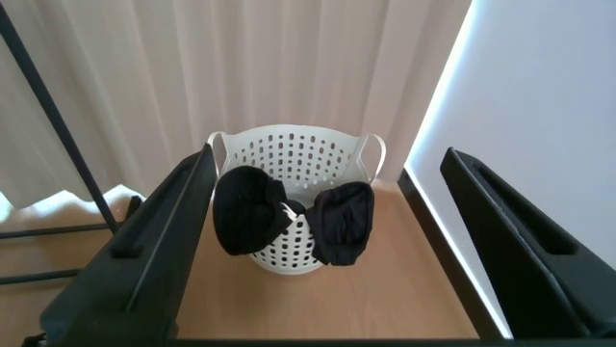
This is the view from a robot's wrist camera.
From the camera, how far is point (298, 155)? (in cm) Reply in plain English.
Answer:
105.6 centimeters.
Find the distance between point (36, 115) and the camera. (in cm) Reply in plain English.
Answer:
I'd estimate 82.2 centimeters.
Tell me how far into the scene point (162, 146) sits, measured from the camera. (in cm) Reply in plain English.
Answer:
It's 103.2 centimeters away.
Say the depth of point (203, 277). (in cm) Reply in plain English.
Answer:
That's 92.7 centimeters.
